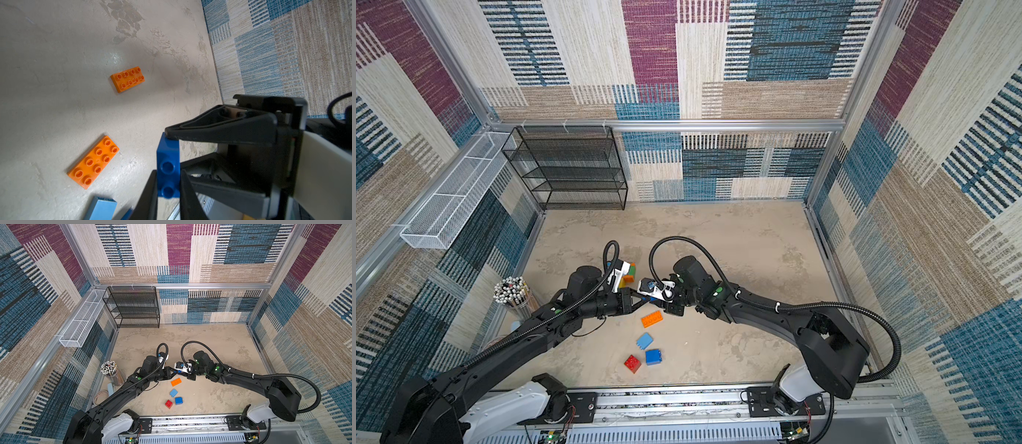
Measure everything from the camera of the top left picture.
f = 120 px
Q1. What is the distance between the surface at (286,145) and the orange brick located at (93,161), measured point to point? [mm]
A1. 216mm

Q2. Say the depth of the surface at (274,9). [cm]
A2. 49.8cm

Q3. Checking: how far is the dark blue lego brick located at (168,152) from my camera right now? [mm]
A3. 82mm

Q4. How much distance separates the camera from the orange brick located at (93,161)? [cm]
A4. 17.4cm

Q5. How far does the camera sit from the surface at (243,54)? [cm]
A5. 59.3cm

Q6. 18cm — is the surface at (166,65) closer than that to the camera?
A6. no

